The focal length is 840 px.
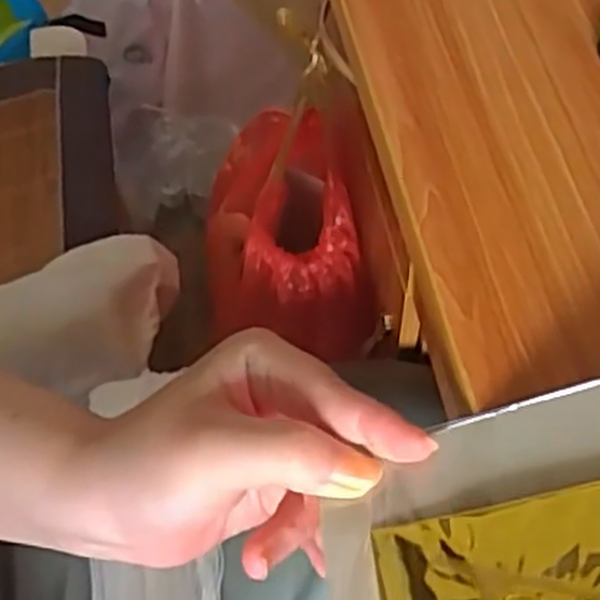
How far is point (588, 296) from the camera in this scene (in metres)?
0.289

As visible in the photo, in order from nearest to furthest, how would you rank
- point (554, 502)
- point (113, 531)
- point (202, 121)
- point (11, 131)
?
1. point (554, 502)
2. point (113, 531)
3. point (11, 131)
4. point (202, 121)

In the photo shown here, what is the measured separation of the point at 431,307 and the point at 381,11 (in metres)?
0.156

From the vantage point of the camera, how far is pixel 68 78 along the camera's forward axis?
808 mm

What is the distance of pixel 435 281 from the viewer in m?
0.298

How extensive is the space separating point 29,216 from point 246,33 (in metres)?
0.564

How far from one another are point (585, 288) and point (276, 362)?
0.113 metres

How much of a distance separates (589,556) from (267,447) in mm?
103

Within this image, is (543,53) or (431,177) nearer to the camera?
(431,177)

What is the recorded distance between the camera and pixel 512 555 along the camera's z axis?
0.241m

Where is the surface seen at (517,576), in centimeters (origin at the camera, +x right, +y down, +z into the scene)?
(6.2, 7.8, 23.8)

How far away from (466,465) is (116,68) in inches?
36.79

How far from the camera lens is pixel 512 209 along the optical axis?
30.8 cm

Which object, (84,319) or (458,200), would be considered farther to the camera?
(84,319)

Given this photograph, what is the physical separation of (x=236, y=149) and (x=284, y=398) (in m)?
0.480

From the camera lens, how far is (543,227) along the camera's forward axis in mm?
304

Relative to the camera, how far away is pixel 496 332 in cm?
28.2

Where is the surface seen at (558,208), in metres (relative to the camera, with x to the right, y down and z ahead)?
(0.098, -0.035, 0.308)

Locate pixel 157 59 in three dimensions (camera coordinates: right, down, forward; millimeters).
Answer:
(-189, -323, 1133)

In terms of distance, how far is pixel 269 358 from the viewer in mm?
301

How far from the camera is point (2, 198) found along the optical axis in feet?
2.399

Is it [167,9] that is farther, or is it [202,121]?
[167,9]

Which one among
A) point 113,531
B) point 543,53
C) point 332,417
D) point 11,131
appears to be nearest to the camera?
point 332,417
